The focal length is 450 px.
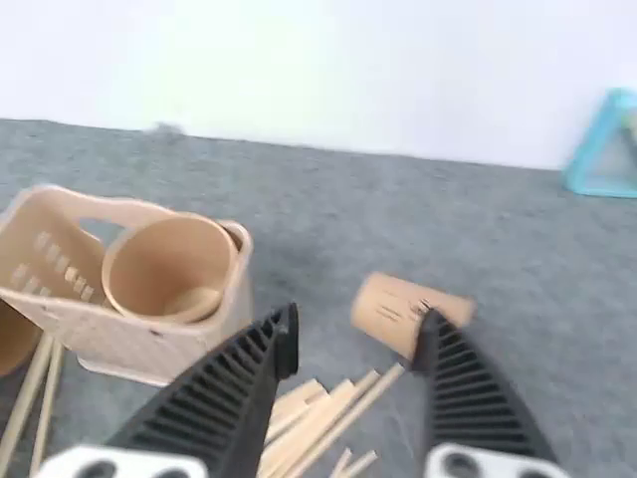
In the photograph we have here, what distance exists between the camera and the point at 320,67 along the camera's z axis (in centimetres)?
48.4

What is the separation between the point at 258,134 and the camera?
1.893 ft

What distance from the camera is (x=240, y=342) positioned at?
113mm

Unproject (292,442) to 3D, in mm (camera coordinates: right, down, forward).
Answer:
(-19, 172, 376)

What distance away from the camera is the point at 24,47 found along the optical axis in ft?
1.637

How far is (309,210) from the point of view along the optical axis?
51.7 cm

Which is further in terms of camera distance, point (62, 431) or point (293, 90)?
point (293, 90)

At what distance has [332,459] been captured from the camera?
1.211ft

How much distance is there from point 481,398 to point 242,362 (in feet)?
0.173

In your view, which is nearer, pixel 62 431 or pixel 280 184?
pixel 62 431

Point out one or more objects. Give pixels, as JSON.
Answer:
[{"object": "basket", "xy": [55, 293]}]

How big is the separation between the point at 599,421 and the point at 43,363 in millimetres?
500

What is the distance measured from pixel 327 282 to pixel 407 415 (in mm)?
148

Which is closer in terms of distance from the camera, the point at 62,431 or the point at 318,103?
the point at 62,431

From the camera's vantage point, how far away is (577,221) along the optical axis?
1.688 feet

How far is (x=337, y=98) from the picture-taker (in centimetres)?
51.3

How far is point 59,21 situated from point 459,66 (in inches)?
16.35

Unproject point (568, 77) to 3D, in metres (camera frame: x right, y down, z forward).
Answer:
(0.263, -0.164, 0.469)
